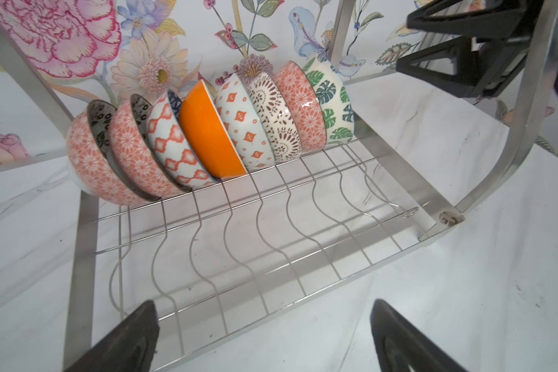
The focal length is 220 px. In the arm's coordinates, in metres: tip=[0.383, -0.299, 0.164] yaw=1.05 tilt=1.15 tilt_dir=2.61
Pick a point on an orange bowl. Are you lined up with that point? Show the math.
Orange bowl: at (208, 134)
Spot straight below the gripper: (262, 349)
Gap right in the image ≈ -0.056 m
Gap up in the image ≈ 0.158 m
Image right, in the arm's axes = (cos(yaw), sin(yaw)) = (cos(1.05), sin(1.05)) = (0.498, 0.867)
Image up, in the arm's axes = (-sin(yaw), cos(yaw)) = (-0.867, 0.498)
Move = gap right · image right + gap up · image up = -0.056 · (0.498, 0.867) + 0.158 · (-0.867, 0.498) = (-0.165, 0.030) m
New position = tip + move = (0.383, -0.299) + (-0.165, 0.030) = (0.218, -0.269) m
Length of the move = √((-0.165)² + 0.030²) = 0.168 m
Lined up (within 0.02 m)? 0.168 ≥ 0.02, so no
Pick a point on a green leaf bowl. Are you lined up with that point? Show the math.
Green leaf bowl: at (330, 101)
Spot straight below the gripper: (262, 349)
Gap right in the image ≈ 0.077 m
Gap up in the image ≈ 0.211 m
Image right, in the arm's axes = (cos(yaw), sin(yaw)) = (cos(1.05), sin(1.05)) = (0.498, 0.867)
Image up, in the arm's axes = (-sin(yaw), cos(yaw)) = (-0.867, 0.498)
Move = gap right · image right + gap up · image up = 0.077 · (0.498, 0.867) + 0.211 · (-0.867, 0.498) = (-0.145, 0.172) m
New position = tip + move = (0.383, -0.299) + (-0.145, 0.172) = (0.238, -0.127) m
Length of the move = √((-0.145)² + 0.172²) = 0.225 m
Lined up (within 0.02 m)? 0.225 ≥ 0.02, so no
